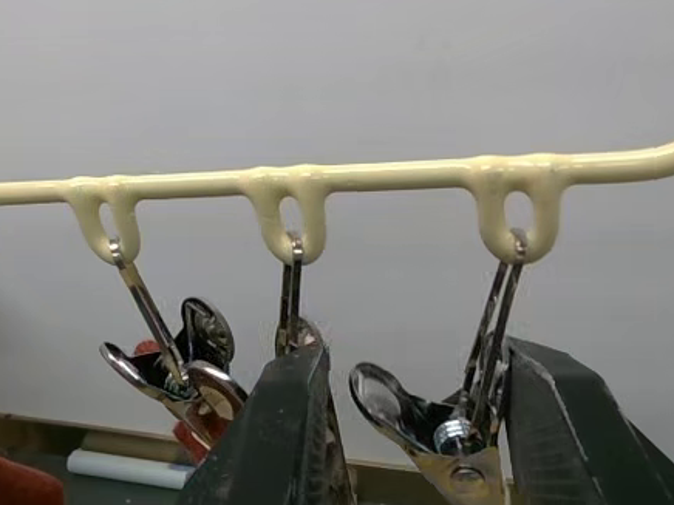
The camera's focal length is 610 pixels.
What's the depth of the end clip at (473, 434) in this frame, in m? Leave out the unit.
0.110

What distance is the surface at (546, 439) from the camera at, in m? Leave out the unit.
0.077

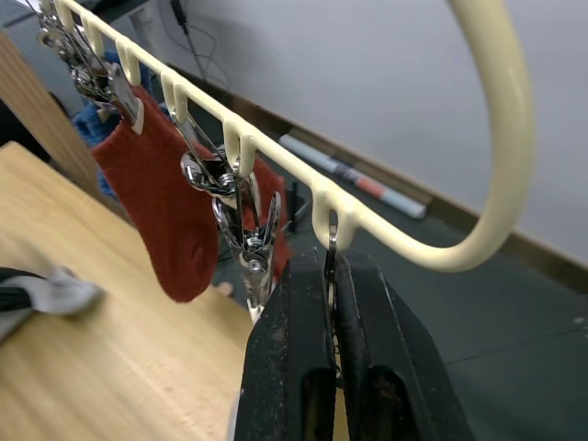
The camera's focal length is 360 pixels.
What's the depth of the surface at (371, 267) in this frame, in m? Leave out the unit.
0.081

What distance is the metal clip at (330, 262) from the camera at, in m? Leave out the unit.
0.087

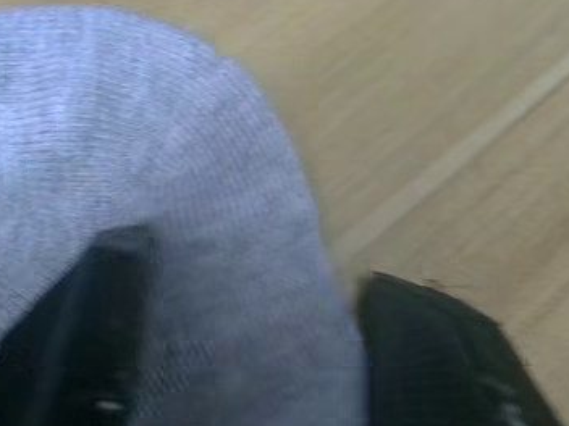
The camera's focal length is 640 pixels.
What's the depth of the surface at (555, 16) in this frame, in m? Leave out the unit.
0.151

What distance is the surface at (445, 128) from the camera at, in m? Leave out the unit.
0.133

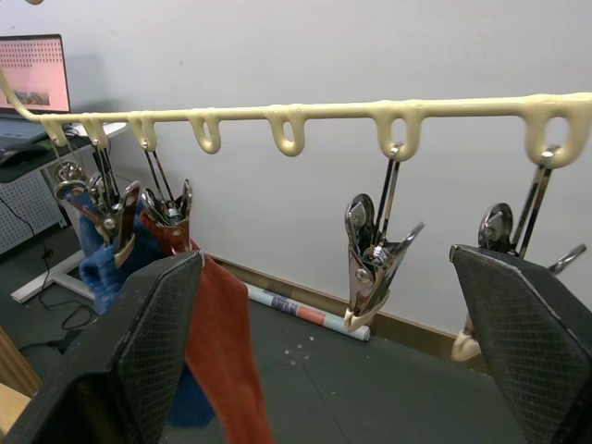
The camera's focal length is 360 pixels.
What's the depth of the surface at (540, 383) in this frame, in m? Leave out the unit.
0.070

What distance is the surface at (152, 338) from the camera at, in m? Leave out the unit.
0.071

